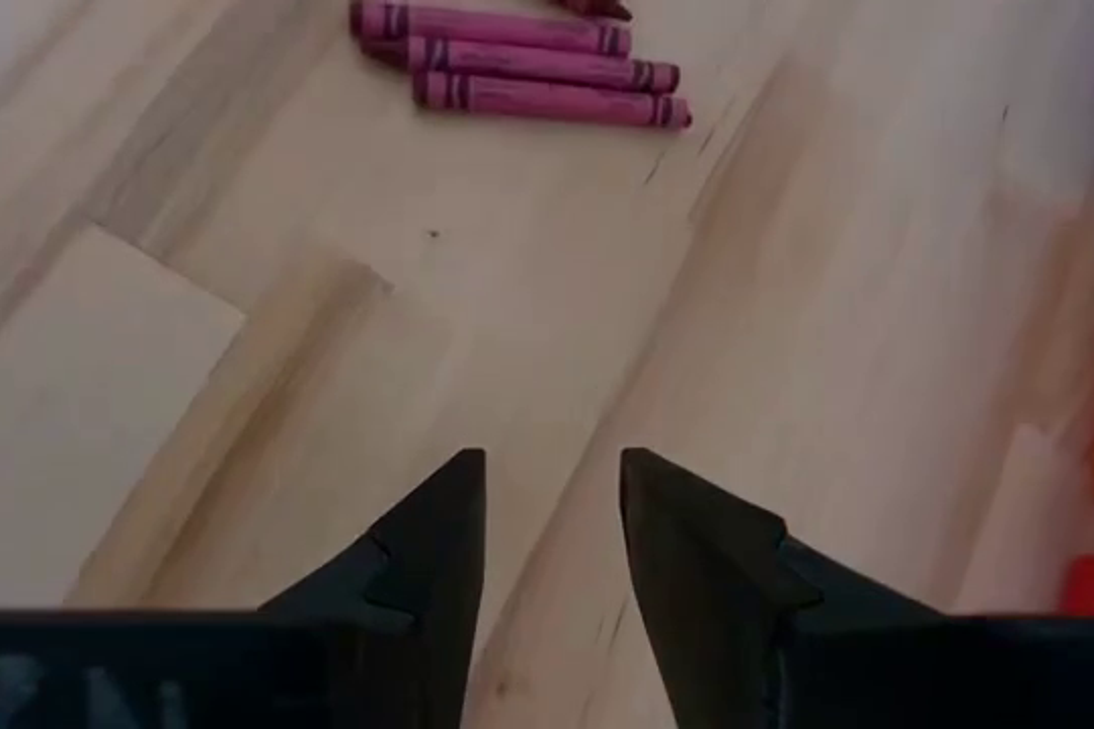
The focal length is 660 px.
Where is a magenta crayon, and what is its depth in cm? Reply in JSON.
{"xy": [475, 94], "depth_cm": 17.5}
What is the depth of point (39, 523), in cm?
14.3
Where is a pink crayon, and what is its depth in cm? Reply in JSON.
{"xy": [416, 53], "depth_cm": 17.1}
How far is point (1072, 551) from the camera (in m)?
0.23
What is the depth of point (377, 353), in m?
0.17
